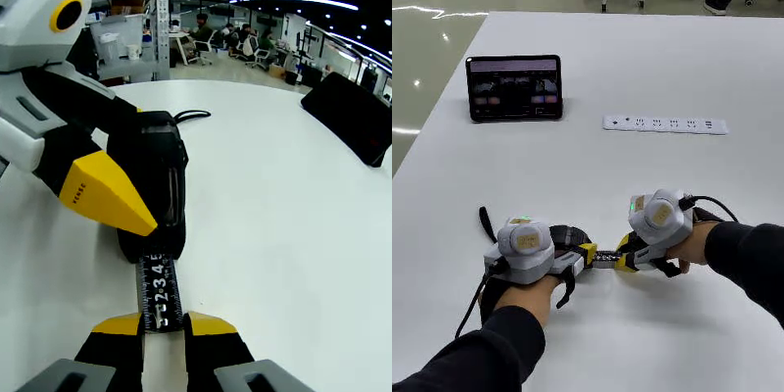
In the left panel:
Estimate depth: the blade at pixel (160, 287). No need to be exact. 12 cm
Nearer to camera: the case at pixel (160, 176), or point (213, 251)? The case at pixel (160, 176)
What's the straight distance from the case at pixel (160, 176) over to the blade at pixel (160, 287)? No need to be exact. 7 cm
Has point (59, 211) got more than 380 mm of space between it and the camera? No
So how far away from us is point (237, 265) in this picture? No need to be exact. 15 cm
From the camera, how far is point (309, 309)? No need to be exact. 12 cm
